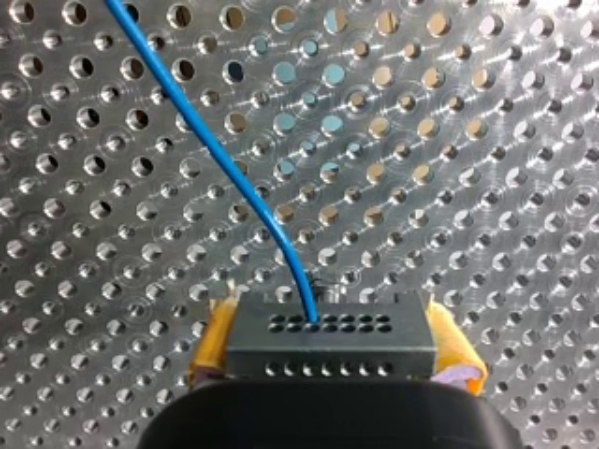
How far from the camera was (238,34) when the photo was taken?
22.6cm

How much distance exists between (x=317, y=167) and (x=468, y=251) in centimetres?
8.1

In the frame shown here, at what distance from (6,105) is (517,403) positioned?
279mm

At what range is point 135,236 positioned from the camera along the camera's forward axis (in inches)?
10.19

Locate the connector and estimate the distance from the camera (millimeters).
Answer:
[332, 354], 104 millimeters

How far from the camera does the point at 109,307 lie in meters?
0.273

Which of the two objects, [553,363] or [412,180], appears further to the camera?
[553,363]

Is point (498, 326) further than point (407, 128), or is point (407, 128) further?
point (498, 326)

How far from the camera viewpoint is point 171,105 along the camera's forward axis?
236mm

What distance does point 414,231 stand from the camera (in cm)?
25.4

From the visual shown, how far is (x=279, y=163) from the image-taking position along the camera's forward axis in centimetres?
24.5

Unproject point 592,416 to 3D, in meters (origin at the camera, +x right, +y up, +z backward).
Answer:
(0.155, -0.101, -0.290)

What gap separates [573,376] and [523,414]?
3.3cm

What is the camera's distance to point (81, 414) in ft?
0.975

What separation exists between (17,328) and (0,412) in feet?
0.178

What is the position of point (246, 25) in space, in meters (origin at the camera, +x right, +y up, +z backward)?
(-0.021, 0.078, -0.224)

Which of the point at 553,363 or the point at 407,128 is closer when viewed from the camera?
the point at 407,128

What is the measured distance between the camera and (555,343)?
0.900 ft

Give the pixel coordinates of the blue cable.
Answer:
(204, 141)
